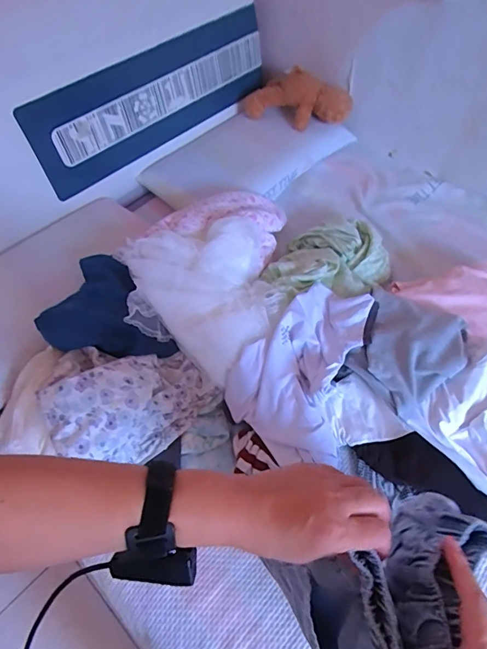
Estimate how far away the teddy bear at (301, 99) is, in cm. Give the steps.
Opposite edges: (248, 94), (345, 119)
True span ≈ 35.7 cm
Span in the image = sqrt((345 - 248)^2 + (119 - 94)^2) = 100 px
Focal length ≈ 410 px
Depth = focal length * true span / span in the image = 410 * 35.7 / 100 = 146.4 cm
